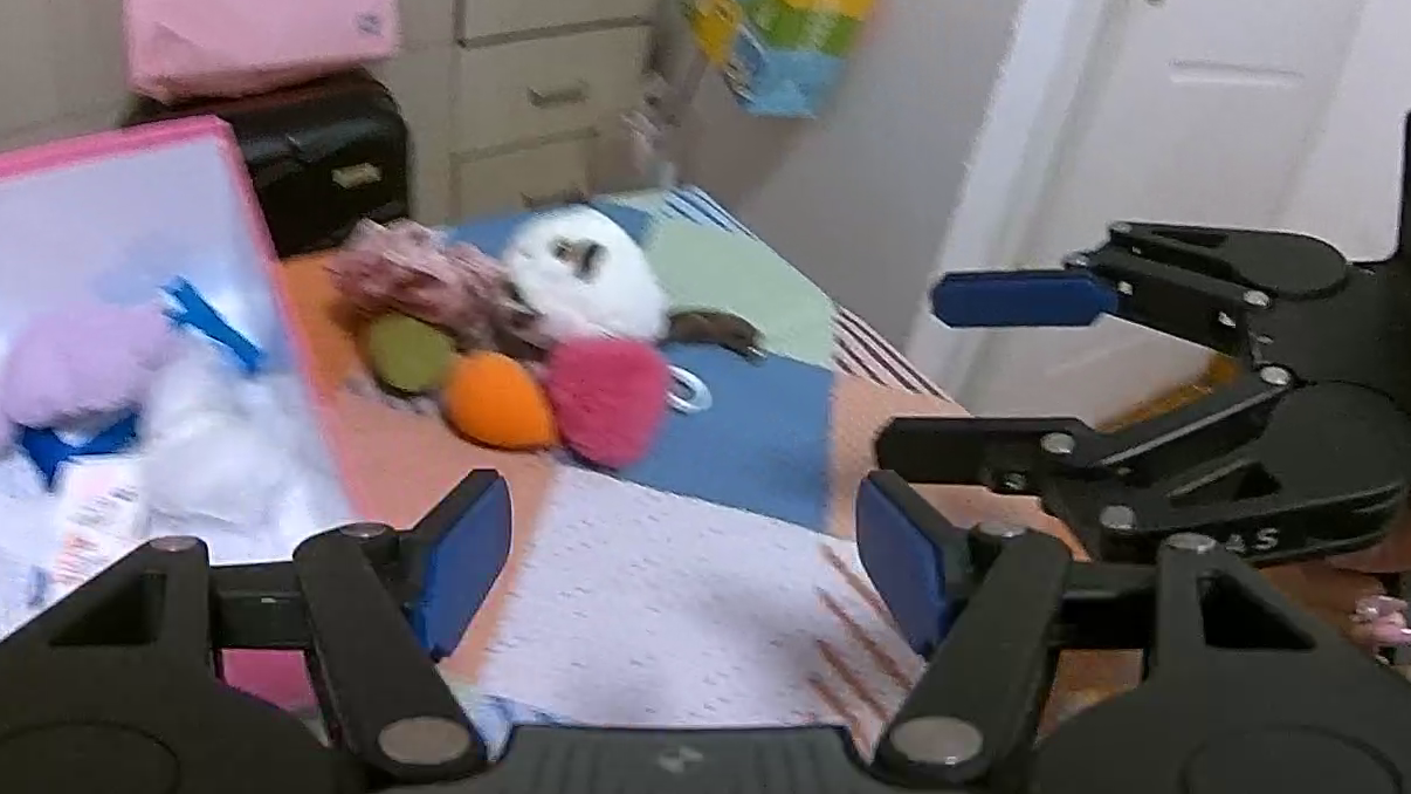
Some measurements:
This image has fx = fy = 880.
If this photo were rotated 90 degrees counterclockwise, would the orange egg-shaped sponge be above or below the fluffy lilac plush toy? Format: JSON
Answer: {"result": "above"}
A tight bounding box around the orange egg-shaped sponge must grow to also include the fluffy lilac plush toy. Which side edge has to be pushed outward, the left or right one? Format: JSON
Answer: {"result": "left"}
